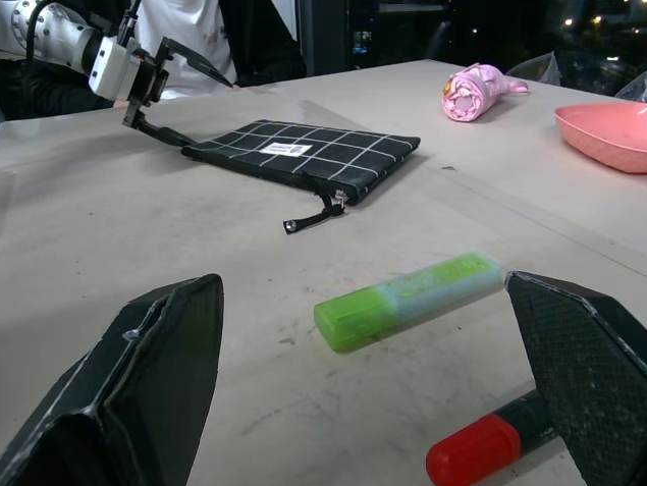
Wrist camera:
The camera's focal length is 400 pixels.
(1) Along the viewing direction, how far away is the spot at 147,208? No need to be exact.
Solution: 341 millimetres
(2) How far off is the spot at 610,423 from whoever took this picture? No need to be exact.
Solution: 65 millimetres
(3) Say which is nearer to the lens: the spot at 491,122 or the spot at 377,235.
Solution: The spot at 377,235
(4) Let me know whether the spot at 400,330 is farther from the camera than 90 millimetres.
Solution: Yes
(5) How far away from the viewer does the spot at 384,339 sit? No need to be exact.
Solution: 206 millimetres
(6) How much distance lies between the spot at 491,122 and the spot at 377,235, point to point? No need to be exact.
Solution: 300 millimetres
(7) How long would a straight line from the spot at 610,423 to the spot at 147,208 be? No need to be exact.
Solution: 344 millimetres
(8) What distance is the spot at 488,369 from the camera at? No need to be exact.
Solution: 189 millimetres
